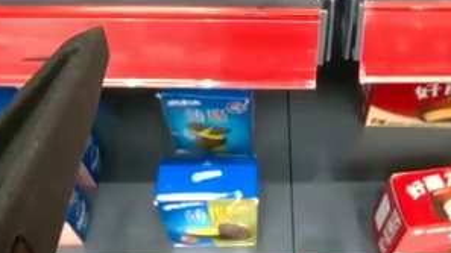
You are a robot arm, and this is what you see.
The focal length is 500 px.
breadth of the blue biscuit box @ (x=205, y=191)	0.10 meters
